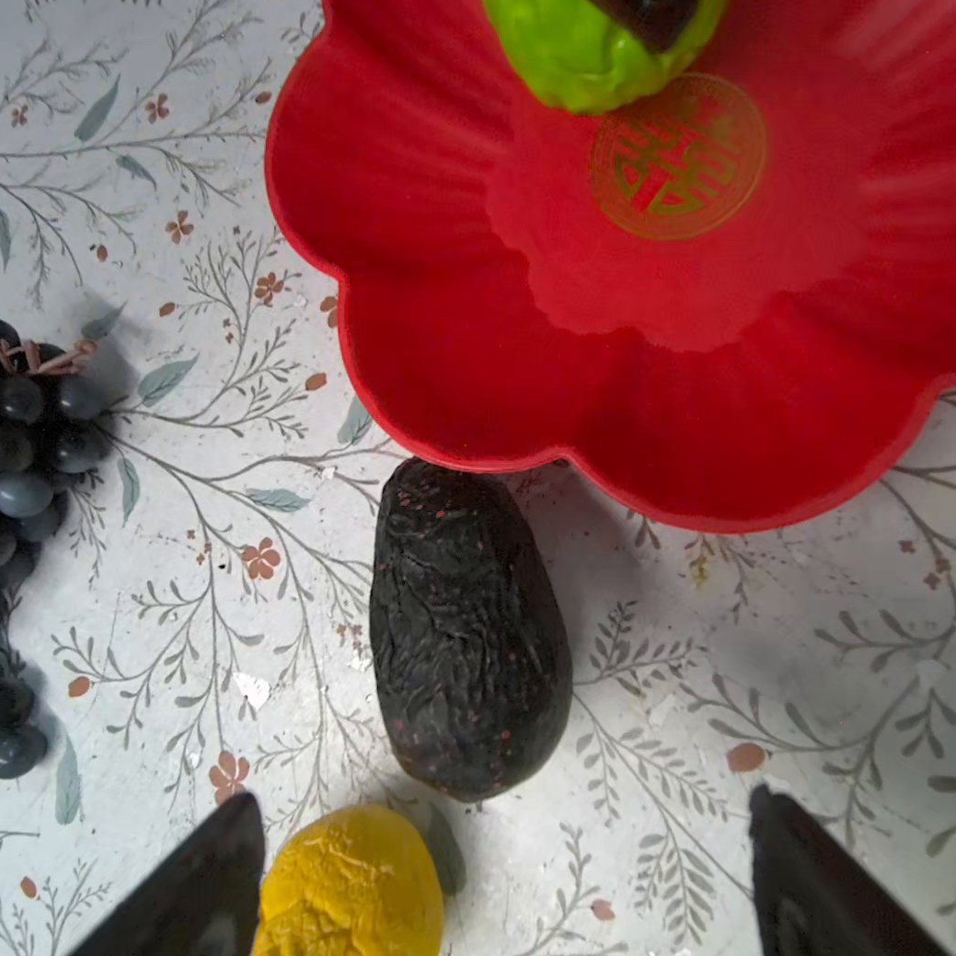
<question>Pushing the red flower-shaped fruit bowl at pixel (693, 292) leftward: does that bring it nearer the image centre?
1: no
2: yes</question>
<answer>2</answer>
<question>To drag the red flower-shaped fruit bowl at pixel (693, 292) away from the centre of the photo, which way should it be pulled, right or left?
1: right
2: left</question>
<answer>1</answer>
